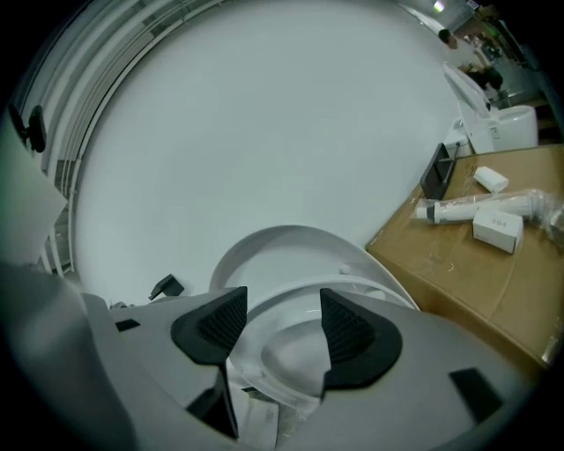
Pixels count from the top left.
Q: What's the distance from my viewpoint to the spot at (297, 218)?
A: 45.7cm.
Q: Which lies at the greater depth: the spot at (204, 258) or the spot at (329, 233)?
A: The spot at (204, 258).
Q: What's the depth of the spot at (161, 248) in this frame?
A: 47.5cm.
Q: Checking: how far is the spot at (188, 269) from my camera right now?
A: 48.8cm.
Q: So how far away from us is the spot at (216, 171) in this picture?
A: 42.9cm.
